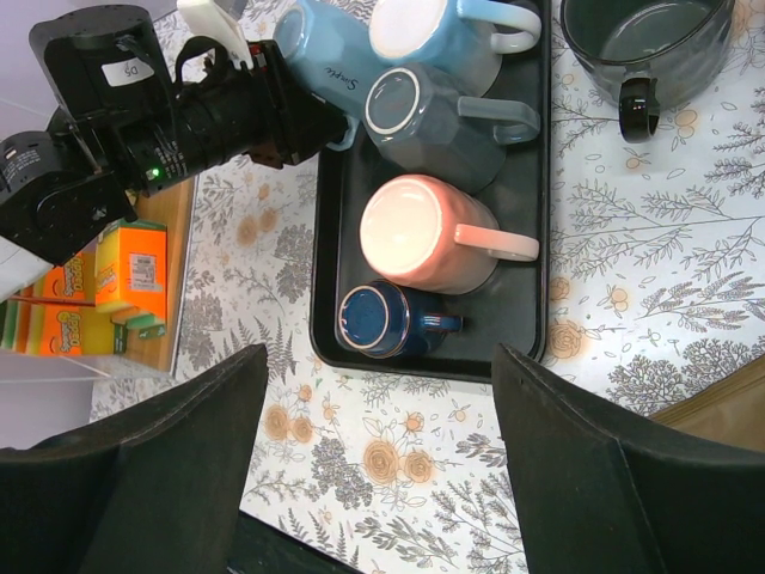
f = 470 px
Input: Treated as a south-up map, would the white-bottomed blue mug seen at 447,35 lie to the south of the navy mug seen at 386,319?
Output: yes
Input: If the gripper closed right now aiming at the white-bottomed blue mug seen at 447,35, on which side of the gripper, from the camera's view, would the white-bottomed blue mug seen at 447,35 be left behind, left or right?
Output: right
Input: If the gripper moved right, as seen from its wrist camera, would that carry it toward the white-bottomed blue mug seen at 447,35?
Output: yes
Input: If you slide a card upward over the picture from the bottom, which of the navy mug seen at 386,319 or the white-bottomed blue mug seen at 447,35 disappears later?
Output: the white-bottomed blue mug
